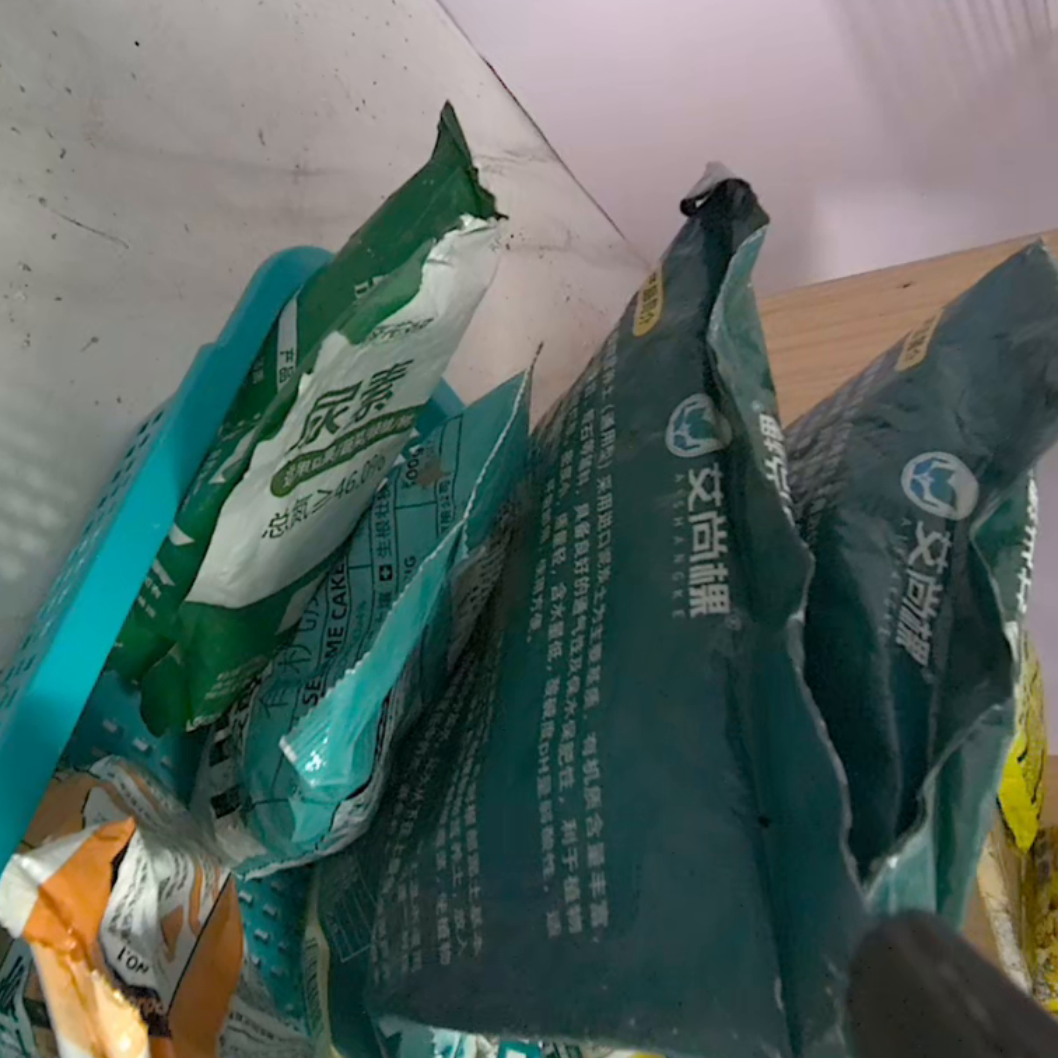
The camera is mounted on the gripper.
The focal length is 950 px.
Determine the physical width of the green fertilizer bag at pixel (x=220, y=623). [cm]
about 5.1 cm
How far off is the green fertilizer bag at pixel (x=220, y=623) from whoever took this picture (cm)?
about 28.0 cm
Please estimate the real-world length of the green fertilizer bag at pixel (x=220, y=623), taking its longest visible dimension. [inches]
about 8.3 in
